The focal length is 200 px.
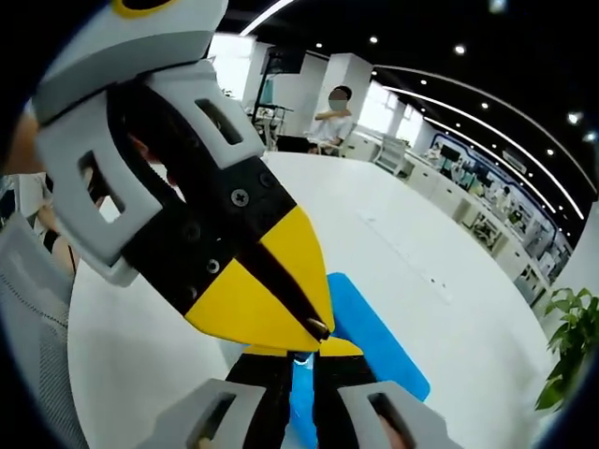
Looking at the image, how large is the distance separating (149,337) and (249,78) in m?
4.29

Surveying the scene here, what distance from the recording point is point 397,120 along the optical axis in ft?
13.93

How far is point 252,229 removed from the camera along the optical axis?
2.18 inches

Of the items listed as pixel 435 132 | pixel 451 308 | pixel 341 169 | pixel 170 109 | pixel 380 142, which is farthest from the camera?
pixel 435 132

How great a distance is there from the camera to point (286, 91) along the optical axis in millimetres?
3170

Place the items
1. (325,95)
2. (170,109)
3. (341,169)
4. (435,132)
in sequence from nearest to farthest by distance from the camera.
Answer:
1. (170,109)
2. (341,169)
3. (325,95)
4. (435,132)

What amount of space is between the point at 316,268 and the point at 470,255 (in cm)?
68.5

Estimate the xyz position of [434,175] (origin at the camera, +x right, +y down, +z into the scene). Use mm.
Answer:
(1597, -754, 1915)

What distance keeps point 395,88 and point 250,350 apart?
214.32 inches

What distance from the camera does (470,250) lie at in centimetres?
50.9

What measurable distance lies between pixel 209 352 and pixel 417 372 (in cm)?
20.2

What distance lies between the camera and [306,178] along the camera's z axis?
0.55 m

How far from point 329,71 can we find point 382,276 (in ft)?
13.13

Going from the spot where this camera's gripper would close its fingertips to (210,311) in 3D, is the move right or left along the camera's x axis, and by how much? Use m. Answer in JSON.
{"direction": "left", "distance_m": 0.026}

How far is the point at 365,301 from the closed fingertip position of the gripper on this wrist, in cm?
8.6

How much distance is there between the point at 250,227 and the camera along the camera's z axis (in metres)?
0.06

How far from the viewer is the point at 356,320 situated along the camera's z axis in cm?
19.5

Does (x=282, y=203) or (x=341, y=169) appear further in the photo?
(x=341, y=169)

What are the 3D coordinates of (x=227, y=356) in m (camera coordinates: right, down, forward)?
(-0.073, 0.116, 0.159)

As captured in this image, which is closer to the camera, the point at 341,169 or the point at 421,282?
the point at 421,282

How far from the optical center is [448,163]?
331.5cm

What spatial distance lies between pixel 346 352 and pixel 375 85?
5.29 meters

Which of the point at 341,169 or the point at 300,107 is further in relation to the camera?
the point at 300,107

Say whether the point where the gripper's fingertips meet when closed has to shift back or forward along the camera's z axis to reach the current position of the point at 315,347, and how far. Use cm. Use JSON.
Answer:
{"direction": "back", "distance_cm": 6.2}

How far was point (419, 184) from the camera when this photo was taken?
2.09m

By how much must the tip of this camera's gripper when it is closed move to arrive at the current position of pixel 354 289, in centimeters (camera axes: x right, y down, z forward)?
(5.1, -0.7, 7.3)

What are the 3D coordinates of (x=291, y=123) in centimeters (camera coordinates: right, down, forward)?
(-22.3, -241.6, 366.4)
